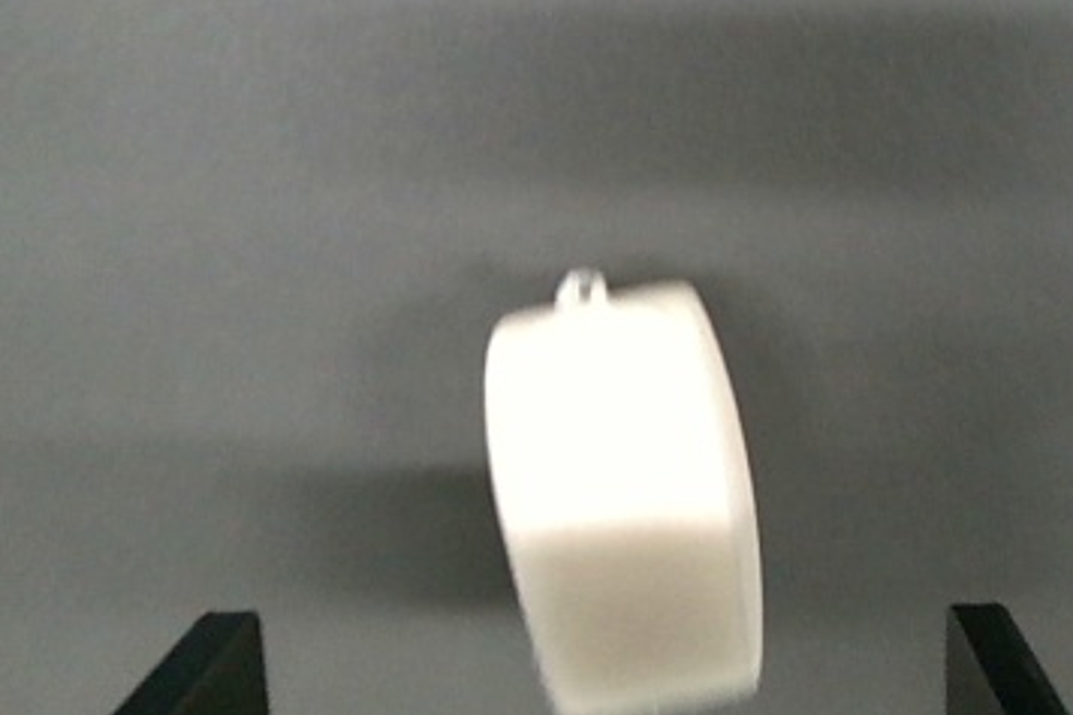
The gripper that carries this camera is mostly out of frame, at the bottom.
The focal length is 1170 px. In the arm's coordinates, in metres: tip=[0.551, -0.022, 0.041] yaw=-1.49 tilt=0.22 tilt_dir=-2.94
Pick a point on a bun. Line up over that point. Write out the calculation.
Bun: at (622, 502)
Going straight down, the gripper lands at: (612, 657)
Offset right in the picture ≈ 0.002 m
Offset up in the picture ≈ 0.025 m
Picture right, in the arm's axes = (cos(yaw), sin(yaw)) = (cos(-1.49), sin(-1.49)) = (0.081, -0.997)
Picture up, in the arm's axes = (-sin(yaw), cos(yaw)) = (0.997, 0.081)
Move = offset right × picture right + offset up × picture up = 0.002 × (0.081, -0.997) + 0.025 × (0.997, 0.081) = (0.025, 0.000) m
Target = tip + move = (0.551, -0.022) + (0.025, 0.000) = (0.576, -0.022) m
Distance to move = √(0.025² + 0.000²) = 0.025 m
Lined up already (within 0.02 m)? 0.025 ≥ 0.02, so no
